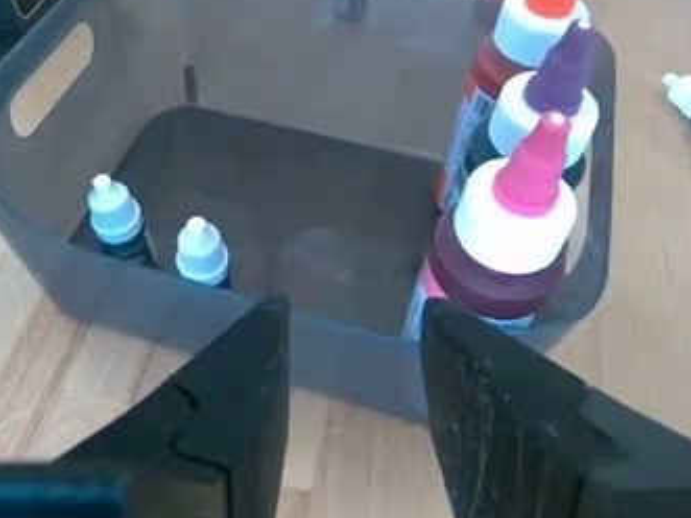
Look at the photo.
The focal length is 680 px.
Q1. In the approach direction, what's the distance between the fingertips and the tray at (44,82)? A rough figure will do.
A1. 17 cm.

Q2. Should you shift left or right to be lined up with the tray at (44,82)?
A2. Left.

